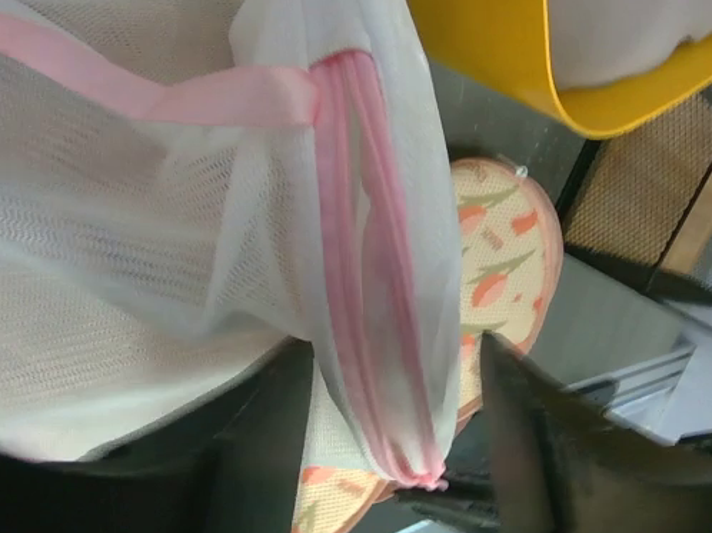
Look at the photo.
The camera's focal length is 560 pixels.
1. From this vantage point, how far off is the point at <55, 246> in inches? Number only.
6.8
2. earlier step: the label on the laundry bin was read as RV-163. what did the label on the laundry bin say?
RV-163
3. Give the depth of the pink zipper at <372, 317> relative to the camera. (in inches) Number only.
5.2
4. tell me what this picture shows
a close-up from a gripper's camera of white mesh fabric with pink trim between its dark fingers, with a flower-patterned item and something yellow behind it.
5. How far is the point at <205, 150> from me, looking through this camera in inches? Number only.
6.3
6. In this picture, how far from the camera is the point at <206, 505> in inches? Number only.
2.6
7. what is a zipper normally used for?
opening and closing things like bags
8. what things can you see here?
a white mesh bag with a pink zipper, a rounded pad with a floral print, a yellow container, and dark gripper fingers.
